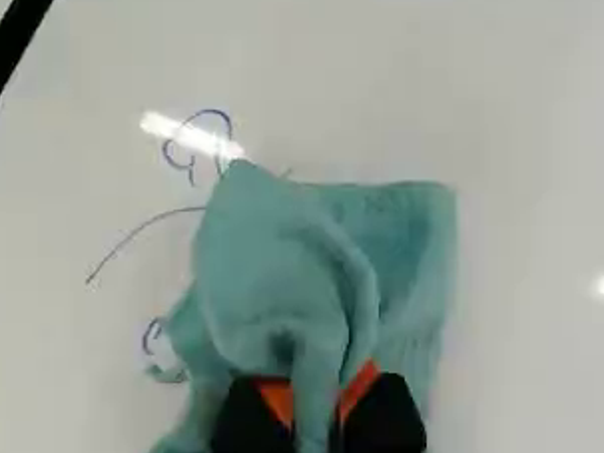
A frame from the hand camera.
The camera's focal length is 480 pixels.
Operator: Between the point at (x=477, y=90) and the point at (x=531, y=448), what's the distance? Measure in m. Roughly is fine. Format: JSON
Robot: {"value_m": 0.20}
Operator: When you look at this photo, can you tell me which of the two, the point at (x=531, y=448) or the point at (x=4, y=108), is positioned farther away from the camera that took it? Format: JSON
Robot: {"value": "point at (x=4, y=108)"}
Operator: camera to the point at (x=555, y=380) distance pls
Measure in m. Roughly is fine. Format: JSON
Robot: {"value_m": 0.23}
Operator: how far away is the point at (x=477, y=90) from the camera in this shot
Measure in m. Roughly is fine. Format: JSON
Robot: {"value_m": 0.28}
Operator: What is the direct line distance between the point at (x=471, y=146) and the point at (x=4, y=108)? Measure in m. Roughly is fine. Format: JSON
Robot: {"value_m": 0.27}
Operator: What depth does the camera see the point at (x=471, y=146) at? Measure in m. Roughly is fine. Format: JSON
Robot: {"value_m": 0.27}
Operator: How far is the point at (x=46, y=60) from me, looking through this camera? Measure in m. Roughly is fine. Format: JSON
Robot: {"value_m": 0.29}
